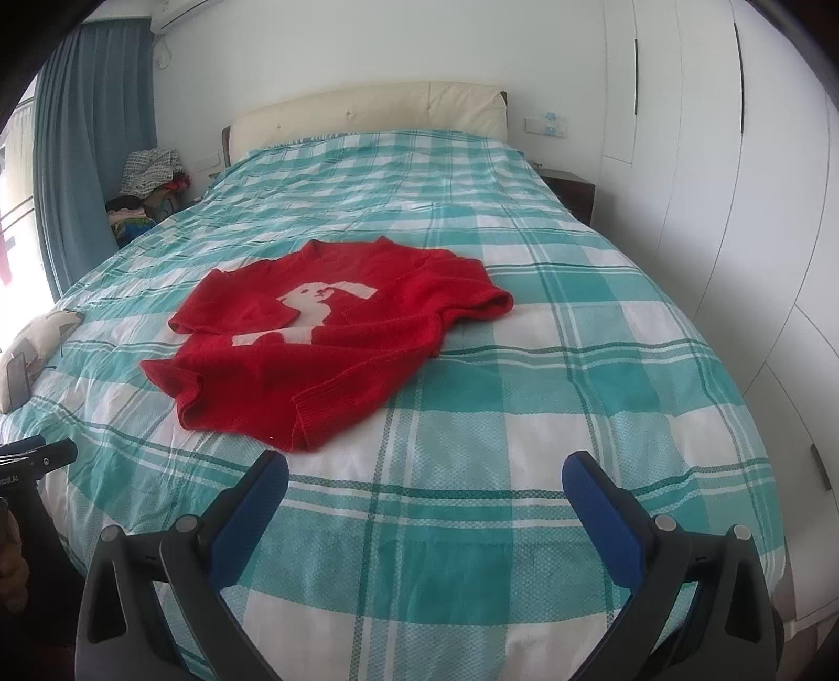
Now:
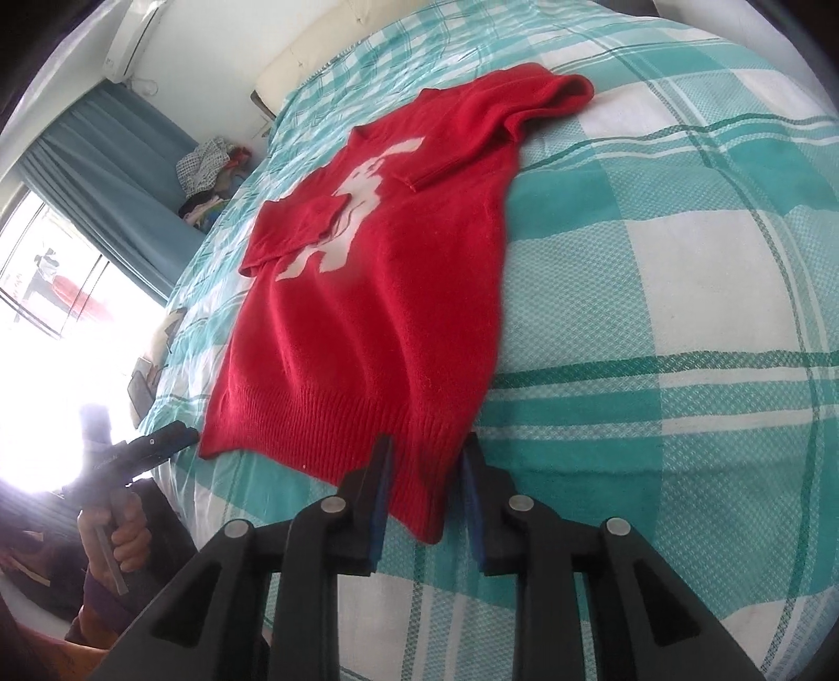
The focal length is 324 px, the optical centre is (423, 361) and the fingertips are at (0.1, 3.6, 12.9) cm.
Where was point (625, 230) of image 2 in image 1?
[504, 419]
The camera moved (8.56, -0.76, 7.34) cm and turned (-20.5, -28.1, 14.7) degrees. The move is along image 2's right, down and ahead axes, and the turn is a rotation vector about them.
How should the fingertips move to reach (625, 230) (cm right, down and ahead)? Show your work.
In image 1: (504, 419)
Lens distortion: too large to triangulate
Estimated depth: about 12.2 cm
Right of the camera: about 9.5 cm
Down from the camera: about -6.2 cm
Offset = (right, down, depth) - fingertips = (9.5, -6.2, 12.2) - (0.1, 3.6, 12.9) = (9.4, -9.8, -0.7) cm
Would closing now pinch that exact spot? no
